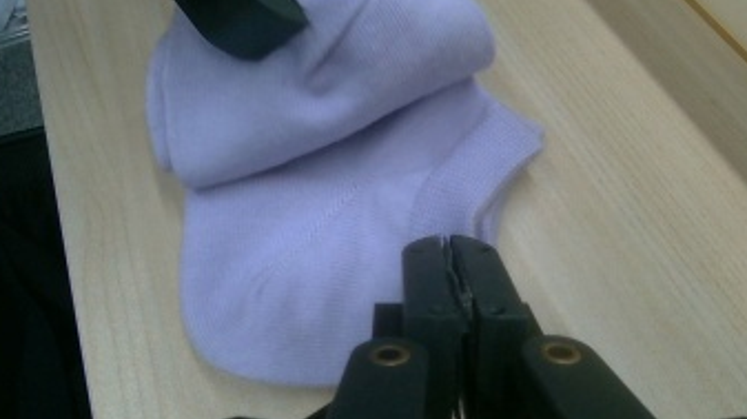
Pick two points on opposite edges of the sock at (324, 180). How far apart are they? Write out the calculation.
Actual size ≈ 9.1 cm
Endpoints: (188, 205), (539, 141)
Apparent size = √((539 − 188)² + (205 − 141)²) = 357 px
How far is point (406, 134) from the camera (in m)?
0.112
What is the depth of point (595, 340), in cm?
11.6
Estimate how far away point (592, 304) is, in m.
0.120
